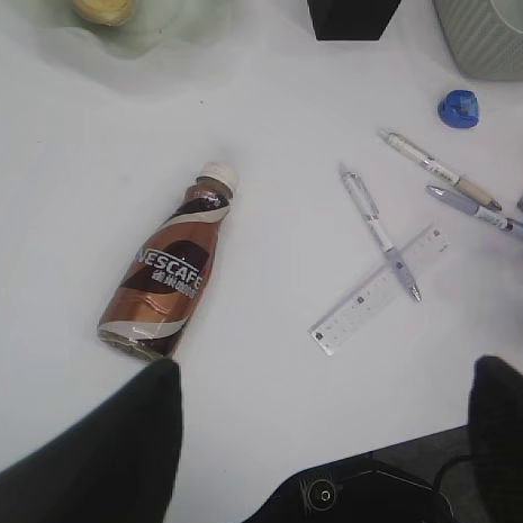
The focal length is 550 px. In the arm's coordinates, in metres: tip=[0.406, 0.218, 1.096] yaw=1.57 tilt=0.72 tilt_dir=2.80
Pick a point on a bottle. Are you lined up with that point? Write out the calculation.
Bottle: pixel (144, 319)
Going straight down, the gripper lands at: (196, 416)
Error right in the picture ≈ -0.045 m
Error up in the picture ≈ 0.063 m
Picture right, in the arm's axes = (cos(yaw), sin(yaw)) = (cos(1.57), sin(1.57)) = (0.001, 1.000)
Picture up, in the arm's axes = (-sin(yaw), cos(yaw)) = (-1.000, 0.001)
Move = error right × picture right + error up × picture up = -0.045 × (0.001, 1.000) + 0.063 × (-1.000, 0.001) = (-0.063, -0.045) m
New position = tip + move = (0.406, 0.218) + (-0.063, -0.045) = (0.343, 0.173) m
Distance to move = √((-0.063)² + (-0.045)²) = 0.077 m
Lined up (within 0.02 m)? 0.077 ≥ 0.02, so no
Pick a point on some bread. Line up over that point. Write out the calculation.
Bread: pixel (107, 17)
Going straight down, the gripper lands at: (196, 416)
Error right in the picture ≈ -0.099 m
Error up in the picture ≈ 0.317 m
Picture right, in the arm's axes = (cos(yaw), sin(yaw)) = (cos(1.57), sin(1.57)) = (0.001, 1.000)
Picture up, in the arm's axes = (-sin(yaw), cos(yaw)) = (-1.000, 0.001)
Move = error right × picture right + error up × picture up = -0.099 × (0.001, 1.000) + 0.317 × (-1.000, 0.001) = (-0.317, -0.099) m
New position = tip + move = (0.406, 0.218) + (-0.317, -0.099) = (0.089, 0.119) m
Distance to move = √((-0.317)² + (-0.099)²) = 0.332 m
Already lined up (within 0.02 m)? 0.332 ≥ 0.02, so no
